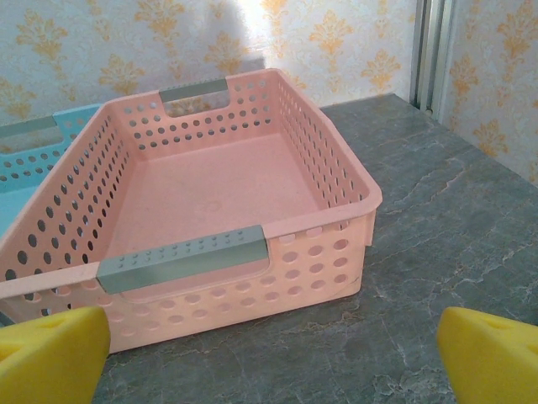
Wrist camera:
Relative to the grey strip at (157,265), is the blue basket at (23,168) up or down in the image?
up

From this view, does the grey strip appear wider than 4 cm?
no

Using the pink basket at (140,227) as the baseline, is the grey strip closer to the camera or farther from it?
closer

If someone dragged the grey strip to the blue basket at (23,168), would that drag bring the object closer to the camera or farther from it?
farther

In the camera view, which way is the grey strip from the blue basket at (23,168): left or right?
right

